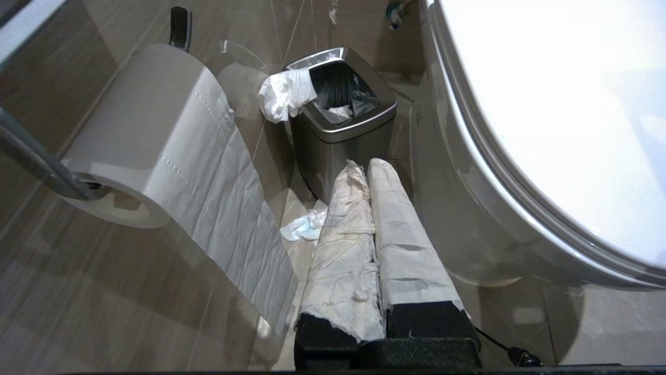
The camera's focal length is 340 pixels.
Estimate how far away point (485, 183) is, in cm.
39.1
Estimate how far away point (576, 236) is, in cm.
33.1
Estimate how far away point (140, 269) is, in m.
0.309
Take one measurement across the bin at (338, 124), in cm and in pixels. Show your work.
Actual size ≈ 20.5 cm
Edge pixels: (292, 132), (394, 115)
Size in pixels = √((394 − 292)² + (132 − 115)²) = 103 px
